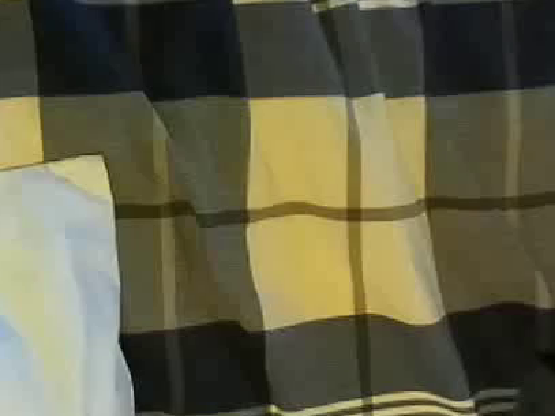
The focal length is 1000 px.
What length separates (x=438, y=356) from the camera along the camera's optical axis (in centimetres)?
69.2

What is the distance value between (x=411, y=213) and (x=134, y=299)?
0.196 meters

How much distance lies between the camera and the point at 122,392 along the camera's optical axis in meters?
0.592

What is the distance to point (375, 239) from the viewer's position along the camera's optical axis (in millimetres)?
677

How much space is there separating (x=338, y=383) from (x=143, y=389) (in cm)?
13.0

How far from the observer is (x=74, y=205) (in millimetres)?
587

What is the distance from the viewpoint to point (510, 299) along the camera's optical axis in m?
0.727

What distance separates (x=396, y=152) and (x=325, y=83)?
6.7 cm

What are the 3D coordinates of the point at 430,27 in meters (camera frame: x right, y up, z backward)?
(0.094, 0.116, -0.702)

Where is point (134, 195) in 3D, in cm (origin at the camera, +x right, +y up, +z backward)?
(-8.7, 0.8, -60.8)

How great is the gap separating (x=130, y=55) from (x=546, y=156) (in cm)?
29.4

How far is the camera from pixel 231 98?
2.097ft

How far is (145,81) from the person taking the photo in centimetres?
62.0

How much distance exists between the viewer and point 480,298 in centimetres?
71.8

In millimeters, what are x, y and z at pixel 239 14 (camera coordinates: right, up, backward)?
(-26, 120, -645)

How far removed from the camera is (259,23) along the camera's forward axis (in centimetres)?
65.0
